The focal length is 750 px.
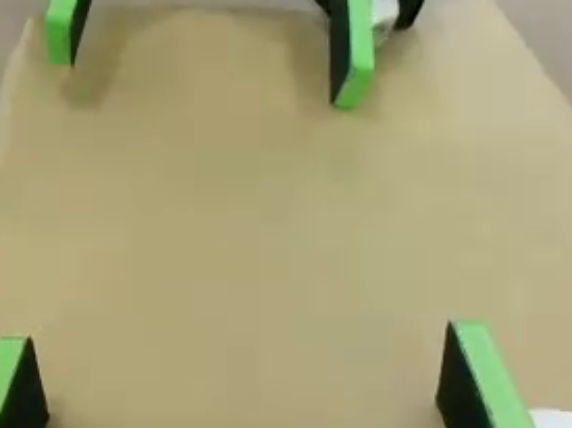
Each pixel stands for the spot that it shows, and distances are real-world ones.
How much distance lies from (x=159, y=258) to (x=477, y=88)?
122 millimetres

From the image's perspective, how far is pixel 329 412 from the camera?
144 mm

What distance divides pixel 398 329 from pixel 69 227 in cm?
9.2

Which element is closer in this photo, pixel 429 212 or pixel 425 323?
pixel 425 323

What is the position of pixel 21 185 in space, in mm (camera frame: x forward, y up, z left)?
(210, 7, 77)

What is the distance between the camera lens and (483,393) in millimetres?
118

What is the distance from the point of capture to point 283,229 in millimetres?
195

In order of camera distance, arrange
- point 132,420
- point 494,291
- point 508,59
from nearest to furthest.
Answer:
1. point 132,420
2. point 494,291
3. point 508,59

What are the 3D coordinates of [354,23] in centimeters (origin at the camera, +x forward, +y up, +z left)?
(23.1, 5.9, -2.2)

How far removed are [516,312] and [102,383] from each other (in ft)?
0.304

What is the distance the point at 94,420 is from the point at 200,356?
0.090 feet

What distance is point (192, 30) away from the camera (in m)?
0.275

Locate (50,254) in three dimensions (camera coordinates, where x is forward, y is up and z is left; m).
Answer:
(0.189, -0.011, 0.061)

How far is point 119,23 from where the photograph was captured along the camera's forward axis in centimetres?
27.8

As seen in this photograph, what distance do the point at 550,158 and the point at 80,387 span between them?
0.145 metres

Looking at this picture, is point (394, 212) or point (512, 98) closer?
point (394, 212)

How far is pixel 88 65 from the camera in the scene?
258mm

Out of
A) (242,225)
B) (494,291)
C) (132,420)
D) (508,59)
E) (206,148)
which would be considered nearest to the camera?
(132,420)

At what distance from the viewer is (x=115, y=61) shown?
0.259 metres

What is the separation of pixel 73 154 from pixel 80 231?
0.036 meters

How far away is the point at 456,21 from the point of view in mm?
277

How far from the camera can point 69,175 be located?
0.698ft

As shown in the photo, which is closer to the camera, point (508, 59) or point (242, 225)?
point (242, 225)
